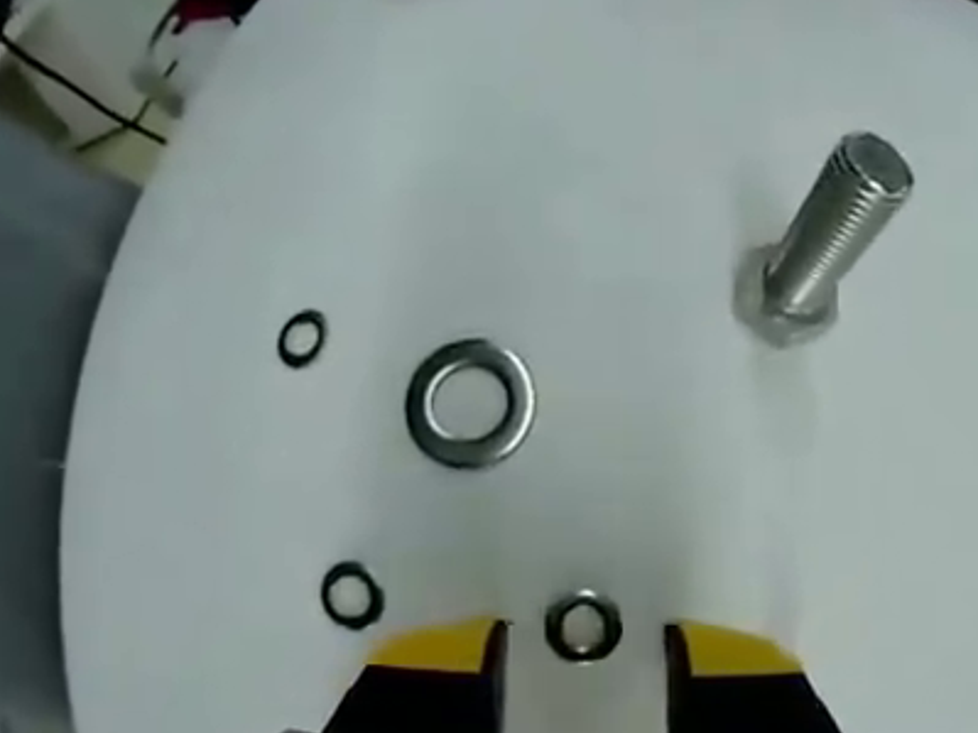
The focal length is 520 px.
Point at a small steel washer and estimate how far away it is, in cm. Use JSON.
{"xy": [464, 354], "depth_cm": 14.3}
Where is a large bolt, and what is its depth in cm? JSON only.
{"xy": [785, 290], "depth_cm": 12.7}
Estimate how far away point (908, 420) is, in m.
0.135
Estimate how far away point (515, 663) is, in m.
0.119
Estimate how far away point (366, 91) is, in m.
0.181
